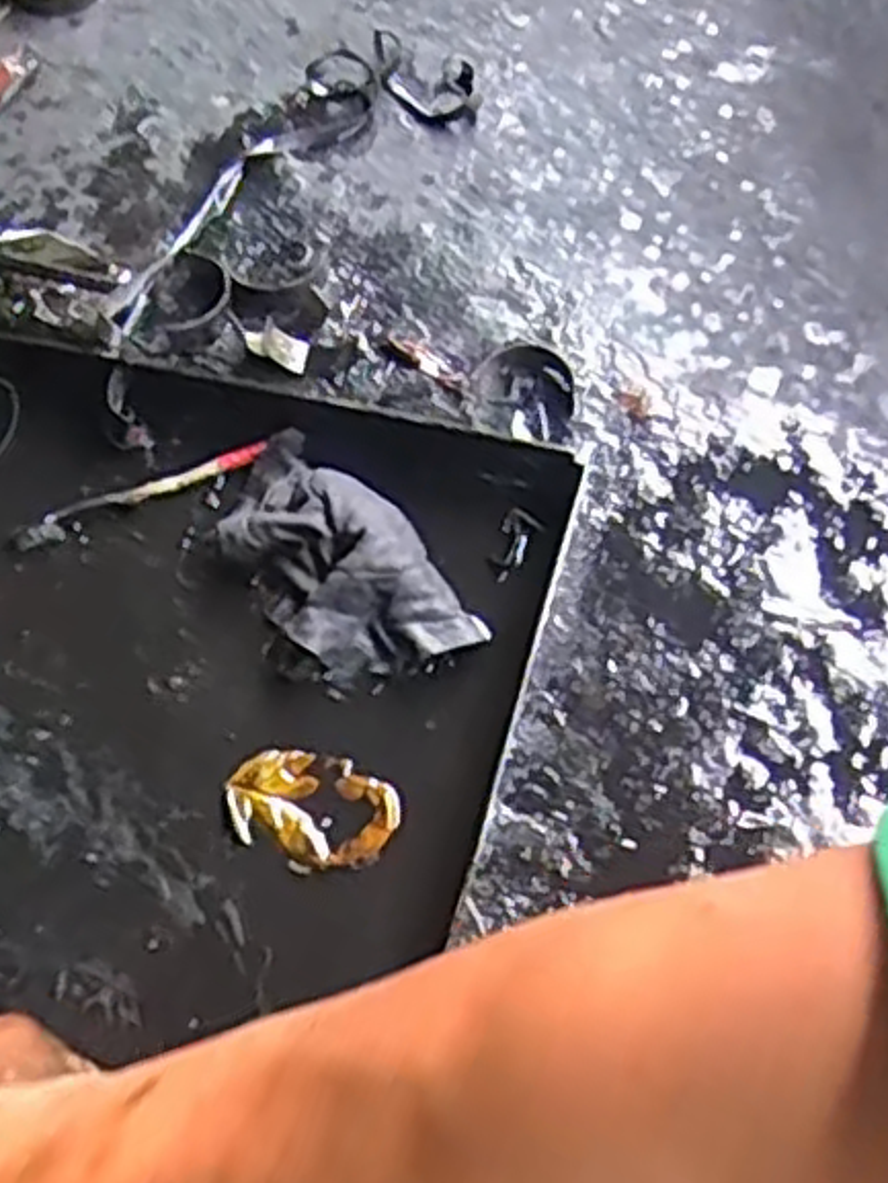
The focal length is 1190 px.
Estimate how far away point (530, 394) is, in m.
0.750
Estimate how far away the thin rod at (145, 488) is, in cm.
71.7
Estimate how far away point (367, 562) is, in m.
0.652
